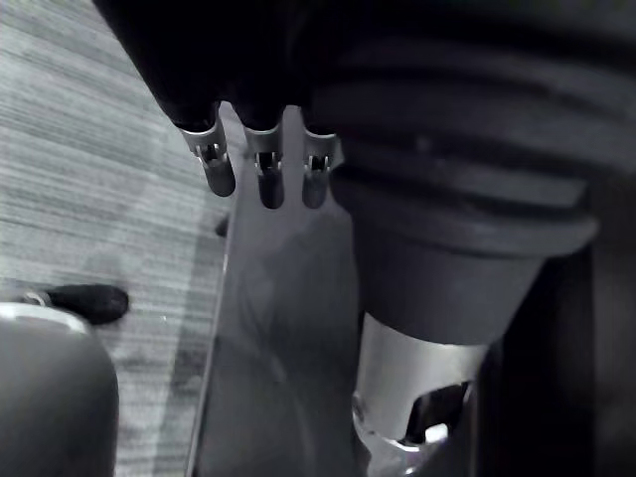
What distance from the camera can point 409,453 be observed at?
8.9cm

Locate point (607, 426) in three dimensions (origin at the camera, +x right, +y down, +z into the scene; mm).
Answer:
(127, 80, 133)

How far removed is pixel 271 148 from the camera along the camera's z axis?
0.148 m

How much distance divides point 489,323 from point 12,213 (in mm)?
687

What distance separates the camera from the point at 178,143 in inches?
24.30

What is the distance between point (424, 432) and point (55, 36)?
2.661ft

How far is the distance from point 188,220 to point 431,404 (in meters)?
0.634

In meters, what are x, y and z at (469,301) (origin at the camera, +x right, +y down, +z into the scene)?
(0.027, 0.010, 0.058)

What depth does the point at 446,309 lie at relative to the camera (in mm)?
60

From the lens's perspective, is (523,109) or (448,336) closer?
(523,109)

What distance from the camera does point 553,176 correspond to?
1.75 inches

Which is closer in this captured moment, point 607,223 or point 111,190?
point 607,223

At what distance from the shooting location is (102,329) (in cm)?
52.9

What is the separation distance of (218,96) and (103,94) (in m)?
0.643

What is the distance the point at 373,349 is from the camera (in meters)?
0.077

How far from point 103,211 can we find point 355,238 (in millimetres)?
633

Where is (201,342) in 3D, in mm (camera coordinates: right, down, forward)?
(-257, 192, 612)

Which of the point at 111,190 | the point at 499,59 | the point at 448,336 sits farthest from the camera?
the point at 111,190

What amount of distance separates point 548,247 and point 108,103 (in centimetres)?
73.3

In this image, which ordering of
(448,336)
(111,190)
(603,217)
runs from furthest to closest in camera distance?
(111,190)
(603,217)
(448,336)

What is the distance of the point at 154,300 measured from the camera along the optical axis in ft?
1.883

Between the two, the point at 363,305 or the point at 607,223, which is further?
the point at 607,223

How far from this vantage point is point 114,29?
0.074 metres
